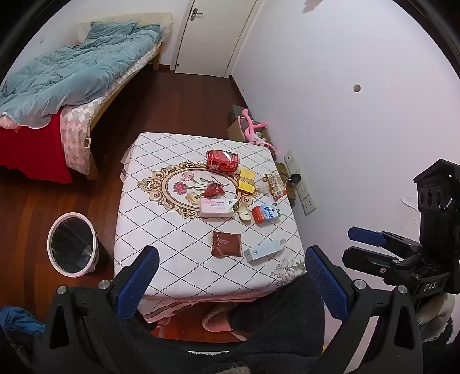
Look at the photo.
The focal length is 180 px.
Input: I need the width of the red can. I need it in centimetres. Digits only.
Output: 7.0
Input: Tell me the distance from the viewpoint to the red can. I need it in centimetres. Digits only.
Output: 56.9
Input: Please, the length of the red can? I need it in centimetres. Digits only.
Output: 10.9
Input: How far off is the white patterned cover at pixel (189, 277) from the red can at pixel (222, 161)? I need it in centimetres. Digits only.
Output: 36.6
